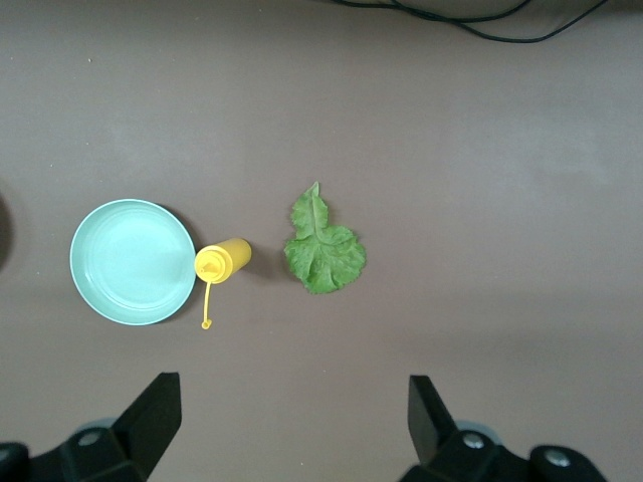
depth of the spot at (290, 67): 23.0 inches
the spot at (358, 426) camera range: 25.5 inches
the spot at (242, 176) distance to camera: 23.8 inches
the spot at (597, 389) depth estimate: 24.9 inches
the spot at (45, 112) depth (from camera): 23.7 inches
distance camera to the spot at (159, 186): 24.0 inches
